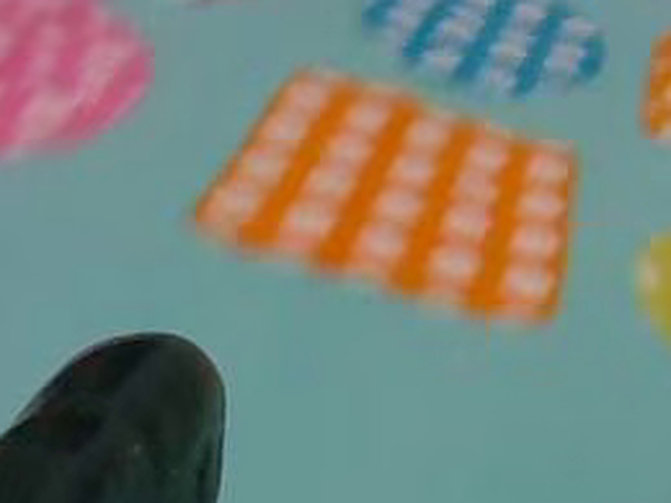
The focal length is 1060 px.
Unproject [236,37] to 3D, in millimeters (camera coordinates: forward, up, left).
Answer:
(489, 94, 42)

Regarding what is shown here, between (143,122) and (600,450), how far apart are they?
0.715 feet

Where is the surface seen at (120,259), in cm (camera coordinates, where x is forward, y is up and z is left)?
(35.0, -0.3, 6.7)

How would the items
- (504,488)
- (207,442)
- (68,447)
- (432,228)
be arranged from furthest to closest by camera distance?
(432,228)
(504,488)
(207,442)
(68,447)

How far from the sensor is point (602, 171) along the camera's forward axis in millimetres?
446

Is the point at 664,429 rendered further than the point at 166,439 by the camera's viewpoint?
Yes

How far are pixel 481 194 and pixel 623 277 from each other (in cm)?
6.7

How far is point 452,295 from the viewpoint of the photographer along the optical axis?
1.185 ft

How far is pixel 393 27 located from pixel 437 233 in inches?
6.77

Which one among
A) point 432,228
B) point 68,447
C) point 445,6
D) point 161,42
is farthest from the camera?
point 445,6

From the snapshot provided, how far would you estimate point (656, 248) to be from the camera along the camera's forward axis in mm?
403

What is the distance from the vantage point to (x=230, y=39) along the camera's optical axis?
48.6 cm

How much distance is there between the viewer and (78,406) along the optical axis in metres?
0.084

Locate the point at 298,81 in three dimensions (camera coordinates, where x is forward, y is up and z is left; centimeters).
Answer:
(46.6, 7.2, 1.5)

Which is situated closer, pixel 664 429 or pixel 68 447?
pixel 68 447

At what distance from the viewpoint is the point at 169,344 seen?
0.099 metres

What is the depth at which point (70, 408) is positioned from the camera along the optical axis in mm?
84

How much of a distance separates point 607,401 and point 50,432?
0.268 metres

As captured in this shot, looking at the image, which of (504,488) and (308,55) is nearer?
(504,488)

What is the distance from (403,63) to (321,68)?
1.62 inches

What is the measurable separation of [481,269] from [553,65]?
0.186m

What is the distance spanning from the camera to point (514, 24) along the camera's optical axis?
552 mm

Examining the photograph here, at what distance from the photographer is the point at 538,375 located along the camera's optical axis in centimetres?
33.1
